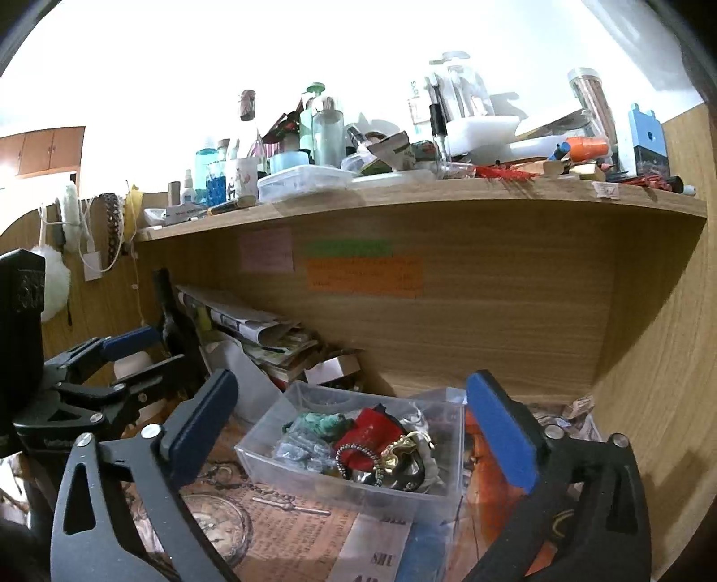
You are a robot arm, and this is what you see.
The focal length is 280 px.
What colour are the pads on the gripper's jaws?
Blue
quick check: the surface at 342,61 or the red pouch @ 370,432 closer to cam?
The red pouch @ 370,432.
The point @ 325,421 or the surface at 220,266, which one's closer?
The point @ 325,421 is in front.
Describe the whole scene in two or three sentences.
A wooden desk nook has a curved shelf crowded with bottles, jars, small containers and other odds and ends. Below the shelf, a clear plastic bin of small mixed items sits on a surface with a printed, newspaper-like pattern, with a pile of papers behind it. Black gripper jaws with blue pads reach in from the sides.
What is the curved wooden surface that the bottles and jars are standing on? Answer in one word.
Shelf
